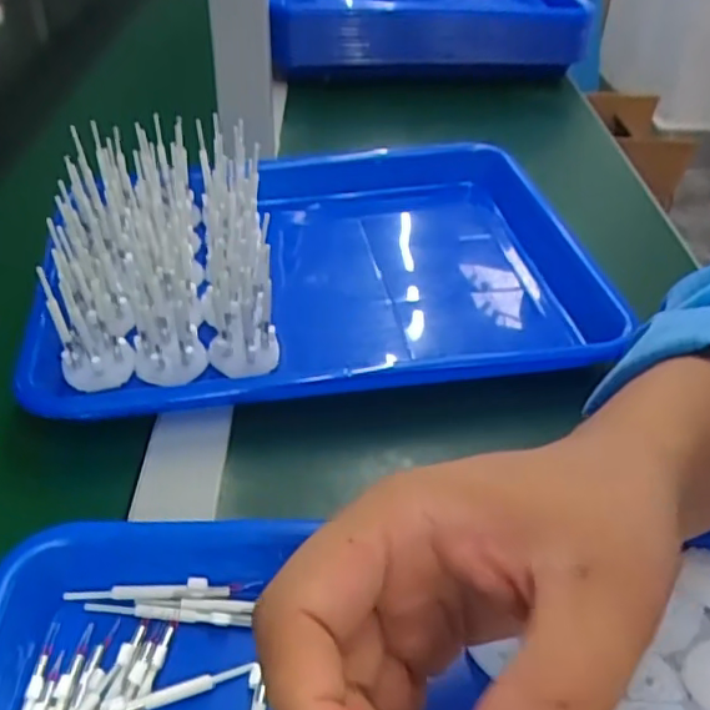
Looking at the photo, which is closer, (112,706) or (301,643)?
(301,643)

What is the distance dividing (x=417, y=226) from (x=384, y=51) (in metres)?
0.271

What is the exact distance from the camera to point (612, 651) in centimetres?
15.6

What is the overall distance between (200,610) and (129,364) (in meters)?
0.153

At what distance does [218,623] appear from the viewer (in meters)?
0.277

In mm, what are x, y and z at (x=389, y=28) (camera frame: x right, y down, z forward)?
(32, -309, 683)

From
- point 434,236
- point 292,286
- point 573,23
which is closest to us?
point 292,286

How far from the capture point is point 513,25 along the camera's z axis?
2.293ft

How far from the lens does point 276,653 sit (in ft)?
0.537

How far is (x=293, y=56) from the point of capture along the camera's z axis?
708 millimetres

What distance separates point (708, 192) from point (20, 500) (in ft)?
7.083

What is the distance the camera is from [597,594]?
16.7 centimetres

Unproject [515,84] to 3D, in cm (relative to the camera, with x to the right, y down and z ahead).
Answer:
(17.5, -29.5, 79.4)

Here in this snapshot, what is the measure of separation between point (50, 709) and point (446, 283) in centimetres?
32.2

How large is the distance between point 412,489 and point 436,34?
613 mm

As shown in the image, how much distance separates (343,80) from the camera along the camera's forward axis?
755mm

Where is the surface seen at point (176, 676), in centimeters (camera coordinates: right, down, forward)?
(-6.6, 11.9, 26.0)

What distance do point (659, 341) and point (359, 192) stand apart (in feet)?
1.007

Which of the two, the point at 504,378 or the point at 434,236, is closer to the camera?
the point at 504,378

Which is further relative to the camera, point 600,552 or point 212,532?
point 212,532

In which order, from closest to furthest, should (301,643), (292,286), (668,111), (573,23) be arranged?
(301,643), (292,286), (573,23), (668,111)

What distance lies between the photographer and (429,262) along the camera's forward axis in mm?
483

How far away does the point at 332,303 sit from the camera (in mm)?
453
